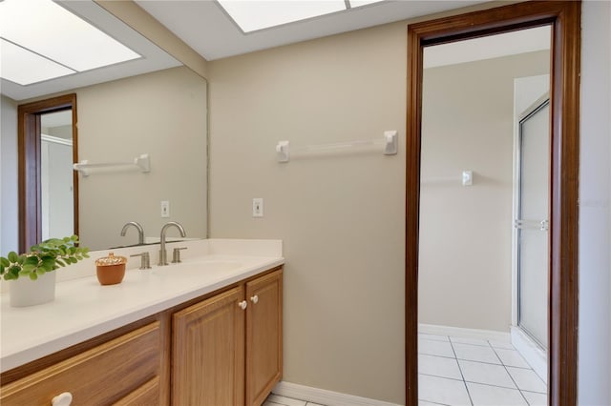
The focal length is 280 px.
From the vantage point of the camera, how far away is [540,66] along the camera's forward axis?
2293 millimetres

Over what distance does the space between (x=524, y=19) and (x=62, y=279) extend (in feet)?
7.92

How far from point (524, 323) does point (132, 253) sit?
2880 mm

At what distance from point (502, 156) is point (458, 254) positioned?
92 centimetres

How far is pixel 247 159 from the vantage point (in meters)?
1.85

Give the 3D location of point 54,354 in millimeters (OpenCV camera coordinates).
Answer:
(-568, 343, 633)

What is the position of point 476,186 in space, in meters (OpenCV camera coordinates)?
(1.50, -0.15, 2.44)

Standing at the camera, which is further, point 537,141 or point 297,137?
point 537,141

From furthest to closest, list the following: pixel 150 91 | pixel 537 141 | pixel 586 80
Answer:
pixel 537 141
pixel 150 91
pixel 586 80

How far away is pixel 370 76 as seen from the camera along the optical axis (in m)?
1.59

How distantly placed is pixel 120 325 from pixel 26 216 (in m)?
0.69

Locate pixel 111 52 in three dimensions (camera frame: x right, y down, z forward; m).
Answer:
(-0.98, -0.76, 1.41)

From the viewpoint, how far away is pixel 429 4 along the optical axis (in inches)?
55.6

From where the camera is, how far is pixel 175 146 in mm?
1795

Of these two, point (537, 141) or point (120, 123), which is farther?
point (537, 141)

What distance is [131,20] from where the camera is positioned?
1.42 meters

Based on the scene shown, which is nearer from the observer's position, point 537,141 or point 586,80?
point 586,80

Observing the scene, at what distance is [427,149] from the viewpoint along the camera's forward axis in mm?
2562

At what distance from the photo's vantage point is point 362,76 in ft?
5.29

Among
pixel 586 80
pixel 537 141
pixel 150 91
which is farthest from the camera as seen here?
pixel 537 141

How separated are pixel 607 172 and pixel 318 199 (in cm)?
123

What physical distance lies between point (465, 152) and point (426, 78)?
2.52ft

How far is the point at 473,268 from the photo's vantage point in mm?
2443
